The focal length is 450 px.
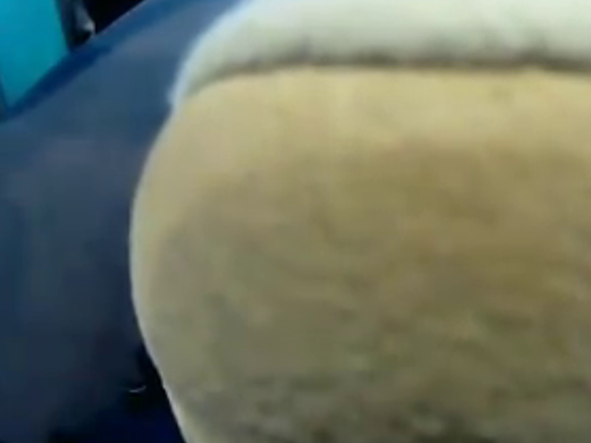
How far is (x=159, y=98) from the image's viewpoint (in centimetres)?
30.1

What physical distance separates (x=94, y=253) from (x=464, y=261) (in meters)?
0.197

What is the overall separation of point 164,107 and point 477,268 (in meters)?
0.286

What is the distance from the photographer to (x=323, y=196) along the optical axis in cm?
3.9

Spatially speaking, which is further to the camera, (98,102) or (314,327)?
(98,102)

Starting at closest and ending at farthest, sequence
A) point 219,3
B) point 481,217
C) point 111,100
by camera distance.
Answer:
point 481,217
point 111,100
point 219,3

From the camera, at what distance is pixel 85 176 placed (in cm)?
24.6

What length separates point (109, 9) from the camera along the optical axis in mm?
1070

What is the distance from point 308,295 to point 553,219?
0.023 meters

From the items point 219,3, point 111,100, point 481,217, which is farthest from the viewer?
point 219,3

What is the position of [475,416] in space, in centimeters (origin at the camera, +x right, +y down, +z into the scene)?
(1.5, 1.9, 3.8)

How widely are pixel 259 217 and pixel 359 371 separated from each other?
0.017m

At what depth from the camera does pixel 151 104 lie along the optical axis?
296mm

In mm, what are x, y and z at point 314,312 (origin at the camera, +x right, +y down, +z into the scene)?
(1, 8, 41)

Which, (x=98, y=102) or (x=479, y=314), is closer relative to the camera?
(x=479, y=314)

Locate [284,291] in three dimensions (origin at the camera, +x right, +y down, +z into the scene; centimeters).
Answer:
(-0.1, 0.7, 4.2)

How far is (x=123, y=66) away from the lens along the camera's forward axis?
366mm

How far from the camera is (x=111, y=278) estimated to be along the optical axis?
0.603 ft

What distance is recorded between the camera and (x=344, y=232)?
3.9cm

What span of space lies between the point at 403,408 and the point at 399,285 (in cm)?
1.3

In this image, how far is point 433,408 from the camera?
0.039 m

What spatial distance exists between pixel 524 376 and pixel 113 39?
0.513m

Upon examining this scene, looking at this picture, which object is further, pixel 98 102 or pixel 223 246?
pixel 98 102
